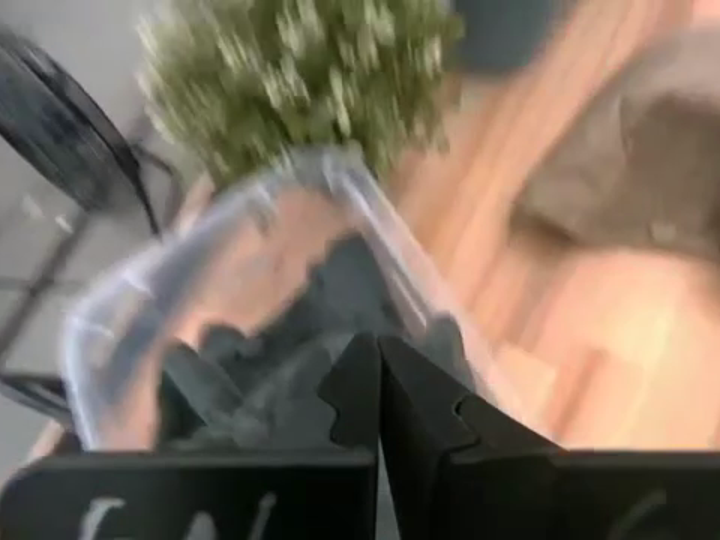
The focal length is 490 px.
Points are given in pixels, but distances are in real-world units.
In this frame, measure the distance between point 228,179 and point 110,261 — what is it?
1306mm

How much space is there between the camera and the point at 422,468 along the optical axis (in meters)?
0.070

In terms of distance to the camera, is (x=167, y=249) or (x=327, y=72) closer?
(x=327, y=72)

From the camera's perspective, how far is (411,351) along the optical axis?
0.311 feet

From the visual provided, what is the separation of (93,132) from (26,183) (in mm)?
575

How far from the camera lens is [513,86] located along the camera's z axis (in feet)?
1.312

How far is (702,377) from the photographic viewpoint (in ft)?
1.026

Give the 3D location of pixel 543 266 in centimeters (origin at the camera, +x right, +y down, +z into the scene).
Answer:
(13.0, -0.3, 35.2)

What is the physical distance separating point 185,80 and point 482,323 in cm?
24.4

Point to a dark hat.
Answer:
(285, 390)

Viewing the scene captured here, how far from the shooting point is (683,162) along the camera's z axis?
320mm

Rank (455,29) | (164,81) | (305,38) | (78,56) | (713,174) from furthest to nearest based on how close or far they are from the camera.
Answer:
1. (78,56)
2. (713,174)
3. (455,29)
4. (164,81)
5. (305,38)

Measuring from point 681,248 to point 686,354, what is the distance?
0.237 ft

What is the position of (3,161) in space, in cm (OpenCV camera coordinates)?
(-124.8, -38.1, 162.3)

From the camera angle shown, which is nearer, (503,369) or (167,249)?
(167,249)

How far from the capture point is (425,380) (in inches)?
3.17

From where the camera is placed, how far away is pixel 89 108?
45.77 inches

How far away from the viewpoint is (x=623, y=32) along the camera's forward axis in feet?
1.296
